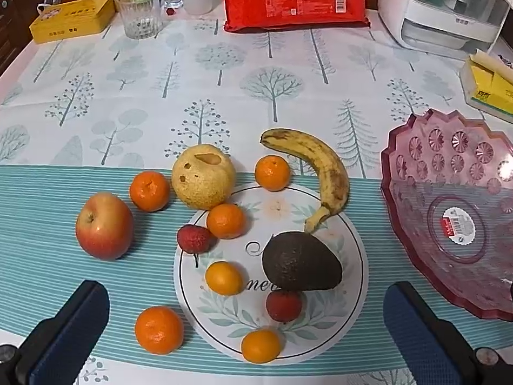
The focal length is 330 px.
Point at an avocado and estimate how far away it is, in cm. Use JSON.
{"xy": [297, 261], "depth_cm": 29.1}
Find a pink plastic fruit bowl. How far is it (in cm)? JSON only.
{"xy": [471, 212], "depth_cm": 36.7}
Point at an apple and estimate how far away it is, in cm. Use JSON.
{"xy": [105, 220], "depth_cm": 30.4}
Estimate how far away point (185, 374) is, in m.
0.277
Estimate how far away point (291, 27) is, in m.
0.596
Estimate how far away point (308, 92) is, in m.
0.487
